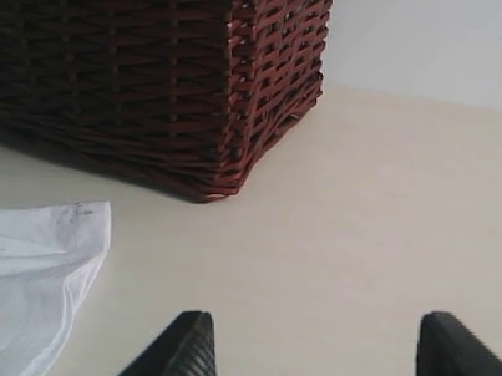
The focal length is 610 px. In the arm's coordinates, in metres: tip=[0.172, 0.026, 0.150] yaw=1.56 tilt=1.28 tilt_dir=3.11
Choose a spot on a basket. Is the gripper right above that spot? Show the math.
Basket: pixel (140, 46)
Spot straight below the gripper: below the image
Gap right in the image ≈ -0.107 m
Gap up in the image ≈ 0.309 m
Image right, in the arm's axes = (cos(yaw), sin(yaw)) = (cos(1.56), sin(1.56)) = (0.011, 1.000)
Image up, in the arm's axes = (-sin(yaw), cos(yaw)) = (-1.000, 0.011)
Move = gap right × image right + gap up × image up = -0.107 × (0.011, 1.000) + 0.309 × (-1.000, 0.011) = (-0.310, -0.104) m
Target = tip + move = (0.172, 0.026) + (-0.310, -0.104) = (-0.138, -0.078) m
Distance to move = √((-0.310)² + (-0.104)²) = 0.327 m
Lined up (within 0.02 m)? 0.327 ≥ 0.02, so no
